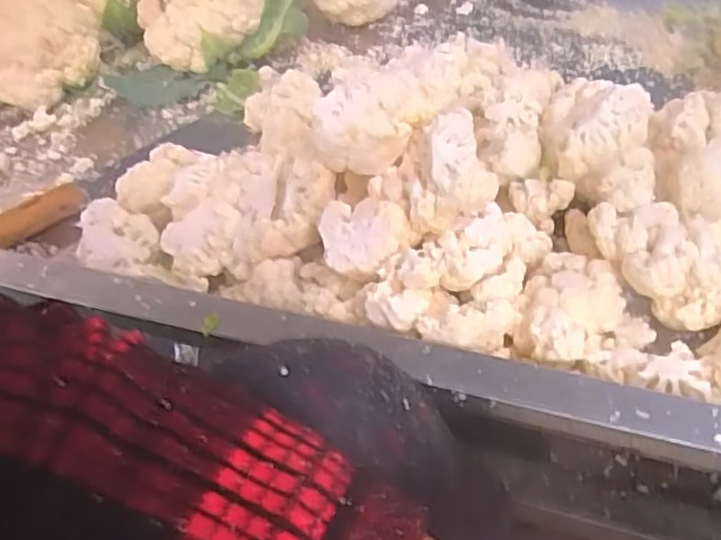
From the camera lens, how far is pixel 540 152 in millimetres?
585

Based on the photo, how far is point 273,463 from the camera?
0.314 metres

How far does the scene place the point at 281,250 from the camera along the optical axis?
0.555m

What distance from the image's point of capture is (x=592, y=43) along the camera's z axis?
2.613 ft

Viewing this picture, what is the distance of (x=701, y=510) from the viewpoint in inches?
22.48

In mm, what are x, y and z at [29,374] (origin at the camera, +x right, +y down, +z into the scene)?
(-133, 40, 300)

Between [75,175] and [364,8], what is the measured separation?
0.397 m

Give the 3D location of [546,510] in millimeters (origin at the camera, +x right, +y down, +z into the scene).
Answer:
(163, 204, 595)

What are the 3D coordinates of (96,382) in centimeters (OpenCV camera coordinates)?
(-11.3, 4.7, 32.0)

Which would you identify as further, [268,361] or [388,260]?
[388,260]

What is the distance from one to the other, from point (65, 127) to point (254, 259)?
39.7 cm

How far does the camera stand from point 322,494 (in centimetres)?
30.7

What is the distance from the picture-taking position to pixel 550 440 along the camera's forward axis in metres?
0.617

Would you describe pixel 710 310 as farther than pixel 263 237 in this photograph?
No

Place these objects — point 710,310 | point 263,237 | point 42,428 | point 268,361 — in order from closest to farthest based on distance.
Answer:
1. point 42,428
2. point 268,361
3. point 710,310
4. point 263,237

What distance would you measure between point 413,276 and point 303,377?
130 mm

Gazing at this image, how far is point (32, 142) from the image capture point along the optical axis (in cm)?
80.6

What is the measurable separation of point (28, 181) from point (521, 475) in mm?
584

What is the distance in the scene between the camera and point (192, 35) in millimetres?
799

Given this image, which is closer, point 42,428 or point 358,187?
point 42,428

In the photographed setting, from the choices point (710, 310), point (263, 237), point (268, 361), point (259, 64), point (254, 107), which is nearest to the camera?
point (268, 361)

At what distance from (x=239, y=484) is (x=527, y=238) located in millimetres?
329

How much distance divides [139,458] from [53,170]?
21.48 inches
